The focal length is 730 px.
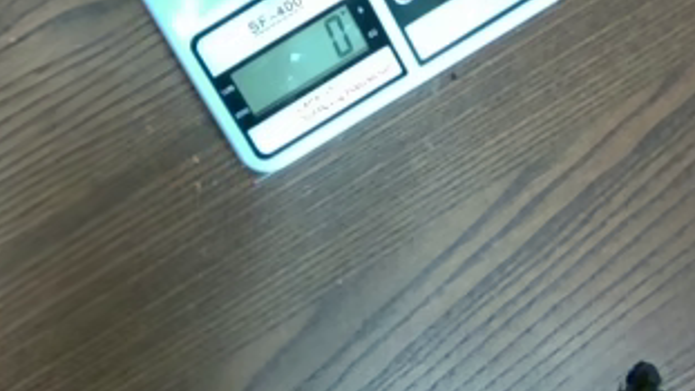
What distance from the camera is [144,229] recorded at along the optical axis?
295 millimetres

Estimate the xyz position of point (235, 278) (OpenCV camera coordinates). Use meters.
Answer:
(-0.048, 0.035, 0.305)

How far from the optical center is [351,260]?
313mm

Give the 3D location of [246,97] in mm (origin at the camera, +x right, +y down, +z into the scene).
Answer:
(-39, -38, 277)

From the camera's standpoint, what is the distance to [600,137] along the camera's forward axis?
0.32m

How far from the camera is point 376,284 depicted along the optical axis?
12.45 inches

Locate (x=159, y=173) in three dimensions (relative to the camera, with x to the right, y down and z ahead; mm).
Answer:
(-78, -9, 293)

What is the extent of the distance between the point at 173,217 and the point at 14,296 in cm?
7.3

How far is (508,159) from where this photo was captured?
1.042 feet

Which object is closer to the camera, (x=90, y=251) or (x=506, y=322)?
(x=90, y=251)

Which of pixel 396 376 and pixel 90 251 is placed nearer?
pixel 90 251

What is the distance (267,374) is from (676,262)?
0.614 ft

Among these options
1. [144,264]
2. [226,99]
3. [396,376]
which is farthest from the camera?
[396,376]

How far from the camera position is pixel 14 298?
0.29 metres

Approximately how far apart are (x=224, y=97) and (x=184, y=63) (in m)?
0.02

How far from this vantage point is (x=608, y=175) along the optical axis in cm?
32.7

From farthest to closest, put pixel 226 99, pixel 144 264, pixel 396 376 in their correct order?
pixel 396 376 > pixel 144 264 > pixel 226 99

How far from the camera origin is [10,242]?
0.29 meters

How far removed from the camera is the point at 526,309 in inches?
12.97

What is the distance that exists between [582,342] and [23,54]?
26.9cm

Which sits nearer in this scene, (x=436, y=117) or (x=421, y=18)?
(x=421, y=18)

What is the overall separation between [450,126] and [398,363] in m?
0.10
